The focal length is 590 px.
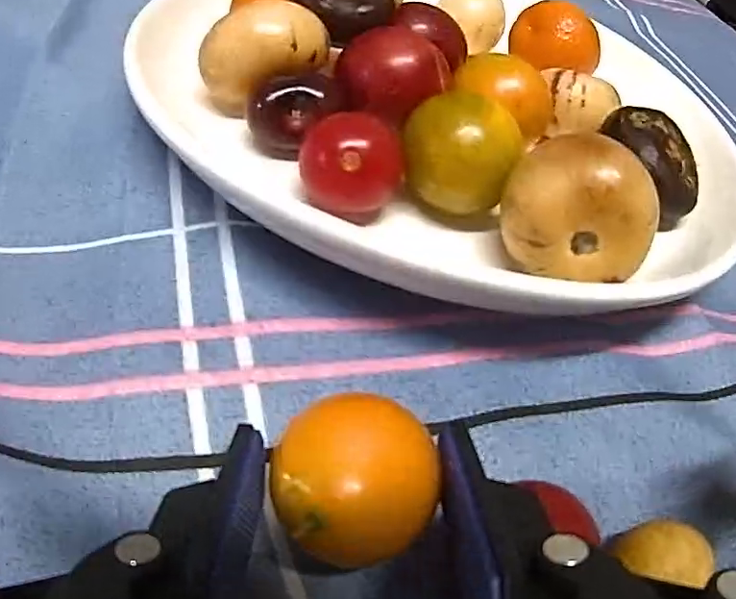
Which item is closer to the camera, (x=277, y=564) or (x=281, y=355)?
(x=277, y=564)

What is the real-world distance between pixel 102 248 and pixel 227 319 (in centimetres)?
4.6

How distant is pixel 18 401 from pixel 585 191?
150mm

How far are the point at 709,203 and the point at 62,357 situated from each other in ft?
0.76

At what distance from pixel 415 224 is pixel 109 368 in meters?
0.10

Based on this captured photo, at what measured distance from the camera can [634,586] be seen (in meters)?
0.07

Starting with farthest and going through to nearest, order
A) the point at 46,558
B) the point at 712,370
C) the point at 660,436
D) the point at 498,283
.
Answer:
the point at 712,370 → the point at 660,436 → the point at 498,283 → the point at 46,558

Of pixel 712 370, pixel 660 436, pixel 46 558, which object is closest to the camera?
pixel 46 558

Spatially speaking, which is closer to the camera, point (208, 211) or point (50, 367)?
point (50, 367)

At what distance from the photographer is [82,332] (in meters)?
0.14

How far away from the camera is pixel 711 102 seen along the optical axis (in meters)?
0.31

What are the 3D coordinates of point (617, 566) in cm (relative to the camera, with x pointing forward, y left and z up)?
(7.3, -3.6, -3.8)

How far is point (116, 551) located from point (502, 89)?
182 millimetres

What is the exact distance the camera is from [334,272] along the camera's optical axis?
6.61 inches

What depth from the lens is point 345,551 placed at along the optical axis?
0.10 meters

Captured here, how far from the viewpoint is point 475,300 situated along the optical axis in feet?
0.47

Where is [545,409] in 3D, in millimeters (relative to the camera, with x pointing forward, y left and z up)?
(154, -48, -30)

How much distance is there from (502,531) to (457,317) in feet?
0.29

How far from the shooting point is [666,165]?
18.7cm

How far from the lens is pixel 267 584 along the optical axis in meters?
0.11

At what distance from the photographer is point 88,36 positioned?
22.8cm

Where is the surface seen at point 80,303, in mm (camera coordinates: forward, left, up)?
(145, 77, -1)

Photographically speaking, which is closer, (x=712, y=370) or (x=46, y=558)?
(x=46, y=558)
